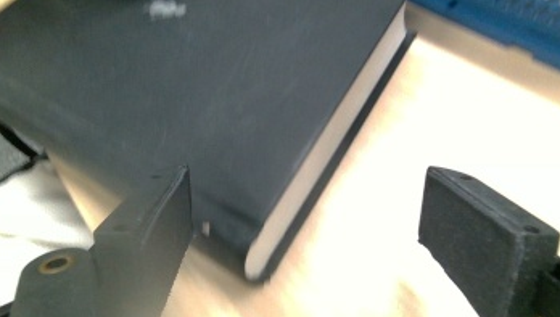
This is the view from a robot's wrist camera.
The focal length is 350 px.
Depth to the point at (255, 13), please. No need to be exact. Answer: 6 in, roughly.
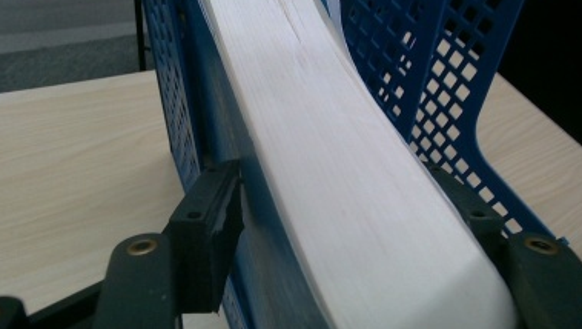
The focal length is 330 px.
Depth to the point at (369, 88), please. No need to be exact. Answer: 12 in, roughly.
